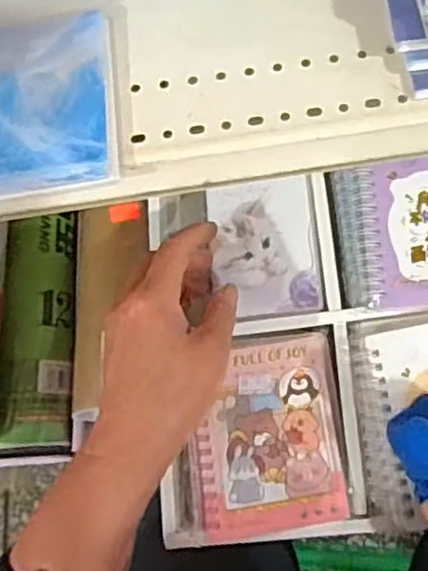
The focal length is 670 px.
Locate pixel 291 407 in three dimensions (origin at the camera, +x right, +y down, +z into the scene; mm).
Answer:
(51, 77, 439)

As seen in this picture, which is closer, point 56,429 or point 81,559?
point 81,559

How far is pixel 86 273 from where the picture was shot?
20.20 inches

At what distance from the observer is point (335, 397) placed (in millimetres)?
440

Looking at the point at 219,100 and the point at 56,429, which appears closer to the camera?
the point at 219,100

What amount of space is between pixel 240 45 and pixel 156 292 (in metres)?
0.15

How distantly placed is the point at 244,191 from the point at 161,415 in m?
0.18

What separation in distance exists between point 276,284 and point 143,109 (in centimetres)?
16.9

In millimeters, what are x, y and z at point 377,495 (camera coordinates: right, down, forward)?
(102, 128, 424)

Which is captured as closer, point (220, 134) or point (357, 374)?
point (220, 134)

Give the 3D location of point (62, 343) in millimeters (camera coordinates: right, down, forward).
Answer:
(-110, 41, 529)

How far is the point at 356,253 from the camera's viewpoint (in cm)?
44.8

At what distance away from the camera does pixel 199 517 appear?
1.436ft

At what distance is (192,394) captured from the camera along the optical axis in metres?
0.37

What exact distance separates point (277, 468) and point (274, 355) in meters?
0.07

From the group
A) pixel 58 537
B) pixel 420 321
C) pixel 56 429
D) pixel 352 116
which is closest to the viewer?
pixel 352 116

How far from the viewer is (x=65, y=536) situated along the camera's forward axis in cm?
35.5

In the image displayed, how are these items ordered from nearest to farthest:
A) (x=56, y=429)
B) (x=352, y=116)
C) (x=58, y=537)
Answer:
(x=352, y=116), (x=58, y=537), (x=56, y=429)

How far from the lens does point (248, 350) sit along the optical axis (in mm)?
451

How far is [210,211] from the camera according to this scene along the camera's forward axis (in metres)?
0.48

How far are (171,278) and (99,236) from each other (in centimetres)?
12.8

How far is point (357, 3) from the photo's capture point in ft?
1.10

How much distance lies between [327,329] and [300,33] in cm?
20.0
